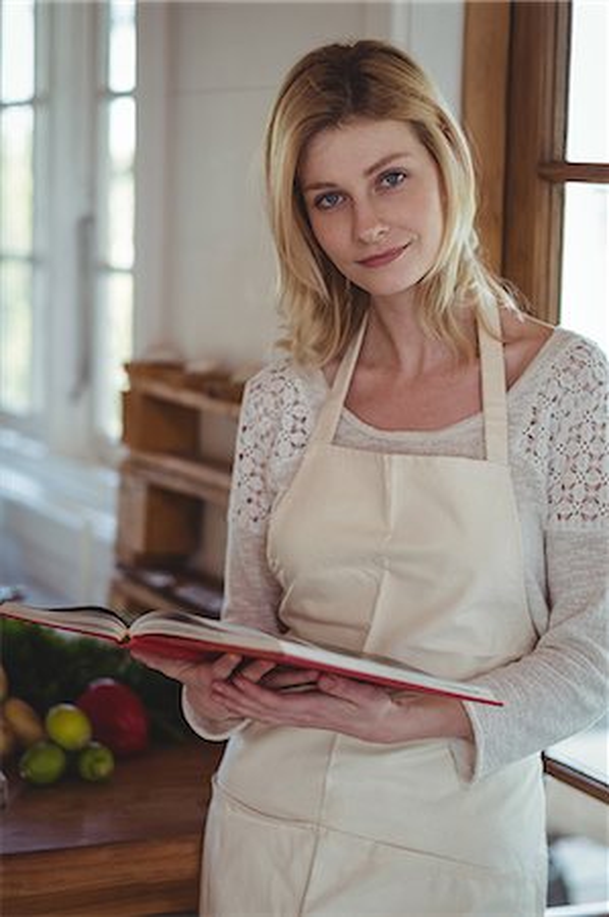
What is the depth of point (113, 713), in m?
2.46
